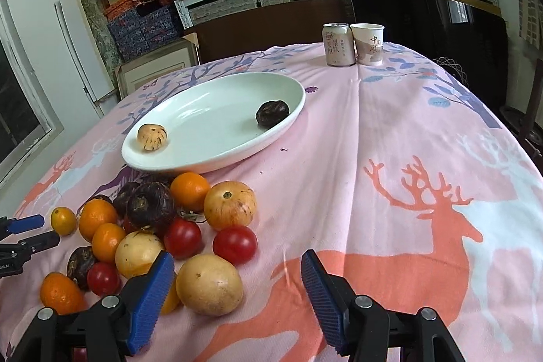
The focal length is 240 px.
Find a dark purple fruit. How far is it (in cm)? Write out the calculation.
Pixel: (270, 113)
Edges: (257, 122), (286, 103)
Span in pixels = √((286 − 257)² + (122 − 103)²) = 35 px
True span ≈ 4.0 cm
Depth = focal length × true span / span in pixels = 240 × 4.0 / 35 = 27.4 cm
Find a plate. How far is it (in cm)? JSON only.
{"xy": [209, 121], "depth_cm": 34.3}
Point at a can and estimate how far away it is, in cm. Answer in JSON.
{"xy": [337, 34], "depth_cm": 36.5}
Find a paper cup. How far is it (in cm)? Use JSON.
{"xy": [368, 35], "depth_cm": 33.6}
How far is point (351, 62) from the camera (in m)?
0.402
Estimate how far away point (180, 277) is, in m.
0.134
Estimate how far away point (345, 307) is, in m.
0.071
